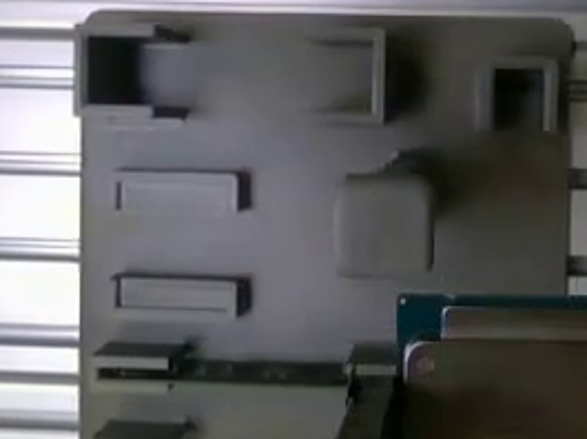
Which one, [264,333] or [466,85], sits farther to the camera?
[264,333]

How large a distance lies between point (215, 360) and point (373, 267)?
0.175m

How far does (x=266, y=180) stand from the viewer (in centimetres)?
39.8

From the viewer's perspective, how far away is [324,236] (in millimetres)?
396

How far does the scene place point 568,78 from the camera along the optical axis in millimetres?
370

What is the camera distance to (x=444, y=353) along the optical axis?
0.157 m

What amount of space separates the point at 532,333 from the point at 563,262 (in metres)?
0.237

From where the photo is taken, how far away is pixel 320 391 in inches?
15.06

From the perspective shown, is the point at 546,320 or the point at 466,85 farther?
the point at 466,85

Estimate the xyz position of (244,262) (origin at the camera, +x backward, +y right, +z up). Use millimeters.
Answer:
(-404, -20, -19)

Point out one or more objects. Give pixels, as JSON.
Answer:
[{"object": "tray", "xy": [317, 198]}]

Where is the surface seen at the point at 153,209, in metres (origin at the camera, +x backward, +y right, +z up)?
(-0.405, -0.060, 0.005)

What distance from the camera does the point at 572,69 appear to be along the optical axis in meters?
0.372

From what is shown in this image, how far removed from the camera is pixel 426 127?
0.381 m

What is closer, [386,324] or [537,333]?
[537,333]

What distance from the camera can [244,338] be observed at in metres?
0.409

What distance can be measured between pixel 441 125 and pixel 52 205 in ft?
0.598
